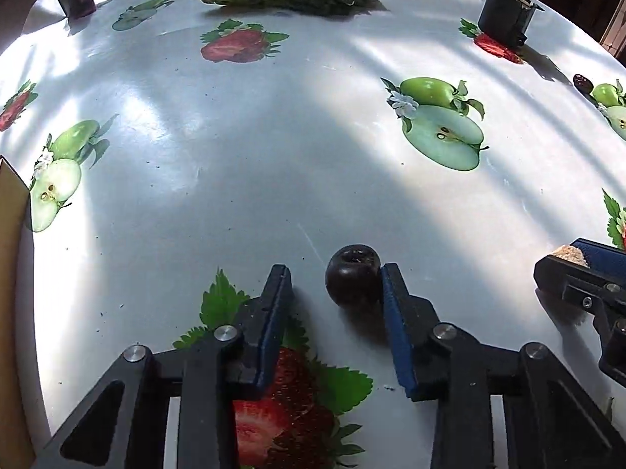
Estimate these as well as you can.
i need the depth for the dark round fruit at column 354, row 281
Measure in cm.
11.2
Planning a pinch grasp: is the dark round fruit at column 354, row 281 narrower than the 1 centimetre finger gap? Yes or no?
No
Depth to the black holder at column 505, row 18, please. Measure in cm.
26.6
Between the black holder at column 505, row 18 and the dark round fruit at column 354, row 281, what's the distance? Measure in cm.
32.6
